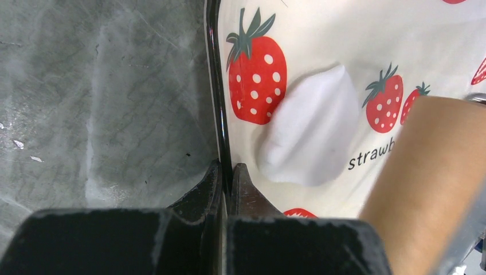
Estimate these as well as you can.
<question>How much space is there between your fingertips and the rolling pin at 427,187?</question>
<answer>98 mm.</answer>
